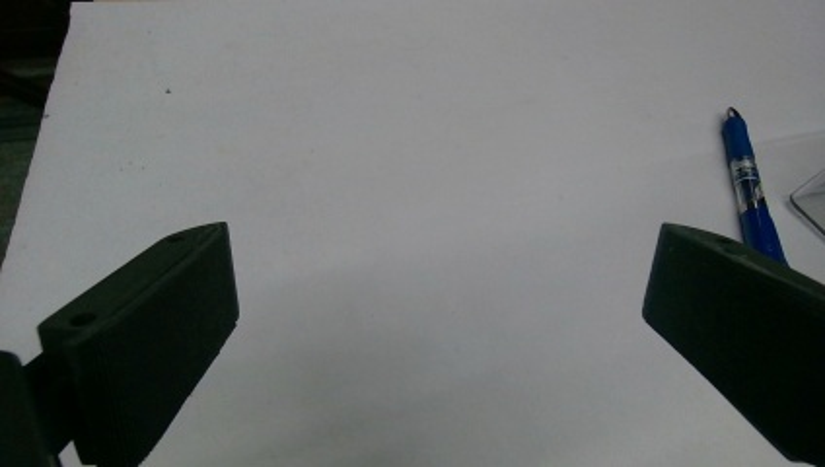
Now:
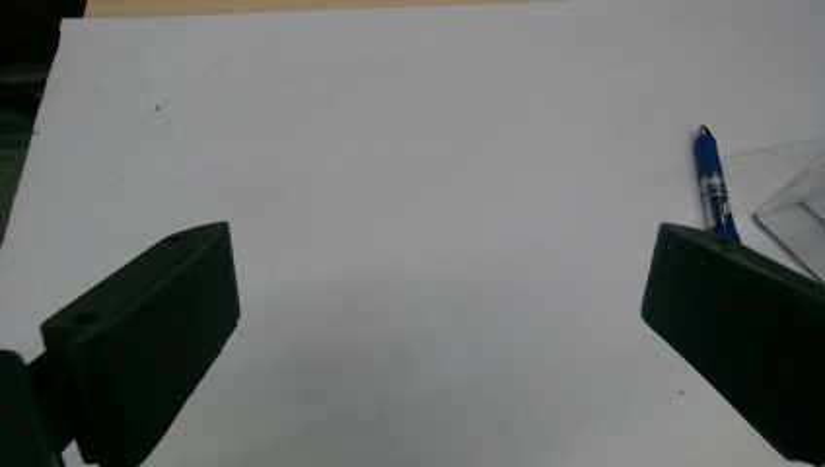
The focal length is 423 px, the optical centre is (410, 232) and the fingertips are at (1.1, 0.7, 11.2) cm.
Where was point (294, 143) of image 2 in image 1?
[308, 125]
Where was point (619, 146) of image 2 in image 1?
[643, 130]
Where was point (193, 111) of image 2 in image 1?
[205, 94]
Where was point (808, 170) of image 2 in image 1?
out of view
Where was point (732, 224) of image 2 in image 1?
[765, 209]
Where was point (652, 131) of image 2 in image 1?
[678, 114]
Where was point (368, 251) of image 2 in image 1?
[383, 238]
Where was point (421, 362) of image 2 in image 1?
[434, 357]
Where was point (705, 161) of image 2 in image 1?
[734, 144]
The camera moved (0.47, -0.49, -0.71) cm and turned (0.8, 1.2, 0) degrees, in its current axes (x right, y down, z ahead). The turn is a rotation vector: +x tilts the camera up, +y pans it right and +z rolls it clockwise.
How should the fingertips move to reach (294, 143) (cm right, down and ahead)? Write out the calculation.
Same point in image 1: (308, 125)
Lens distortion: small
With the camera's turn undone = (308, 125) rotated by (-0.8, -1.2, 0) degrees = (299, 131)
Parallax in y = 131 − 143 = -12 px
Pixels from centre = 131 − 232 = -101 px
Depth = (focal length × move down − pixels from centre × move ahead) / parallax = (423 × (-0.49) − (-101) × (-0.71)) / (-12) = (-207.27 − 71.71) / (-12) = -278.98 / (-12) = 23.2 cm
Right of the camera = (x − centre x) × depth / focal length = (294 − 410) × 23.2 / 423 = -6.4 cm
Down from the camera = (y − centre y) × depth / focal length = (143 − 232) × 23.2 / 423 = -4.9 cm
Offset = (right, down, depth) − fingertips = (-6.4, -4.9, 23.2) − (1.1, 0.7, 11.2) = (-7.5, -5.6, 12.0) cm
Between the fingers? no
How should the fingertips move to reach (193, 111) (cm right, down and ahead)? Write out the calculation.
Same point in image 1: (205, 94)
Lens distortion: small
With the camera's turn undone = (205, 94) rotated by (-0.8, -1.2, 0) degrees = (195, 99)
Parallax in y = 99 − 111 = -12 px
Pixels from centre = 99 − 232 = -133 px
Depth = (focal length × move down − pixels from centre × move ahead) / parallax = (423 × (-0.49) − (-133) × (-0.71)) / (-12) = (-207.27 − 94.43) / (-12) = -301.7 / (-12) = 25.1 cm
Right of the camera = (x − centre x) × depth / focal length = (193 − 410) × 25.1 / 423 = -12.9 cm
Down from the camera = (y − centre y) × depth / focal length = (111 − 232) × 25.1 / 423 = -7.2 cm
Offset = (right, down, depth) − fingertips = (-12.9, -7.2, 25.1) − (1.1, 0.7, 11.2) = (-14.0, -7.9, 13.9) cm
Between the fingers? no
